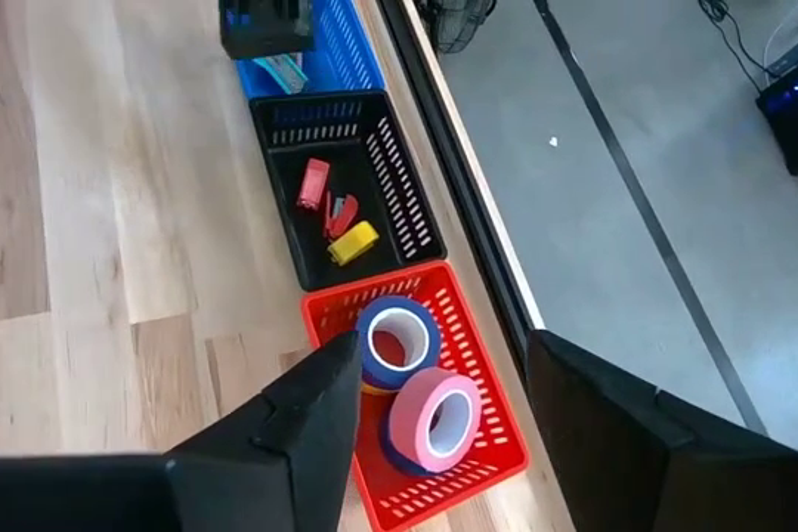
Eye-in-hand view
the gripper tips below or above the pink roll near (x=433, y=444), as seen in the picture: Above
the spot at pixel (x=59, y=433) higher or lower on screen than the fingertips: Lower
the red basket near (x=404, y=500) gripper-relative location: Left 1.0 cm, down 19.8 cm and forward 14.2 cm
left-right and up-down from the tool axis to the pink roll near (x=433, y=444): Right 0.9 cm and down 15.6 cm
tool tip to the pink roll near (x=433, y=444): 21.5 cm
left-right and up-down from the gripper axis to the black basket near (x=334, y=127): Left 6.9 cm and up 2.3 cm
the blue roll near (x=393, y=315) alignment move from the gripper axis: Left 1.7 cm and down 9.4 cm
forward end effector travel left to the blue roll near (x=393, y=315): 20.5 cm
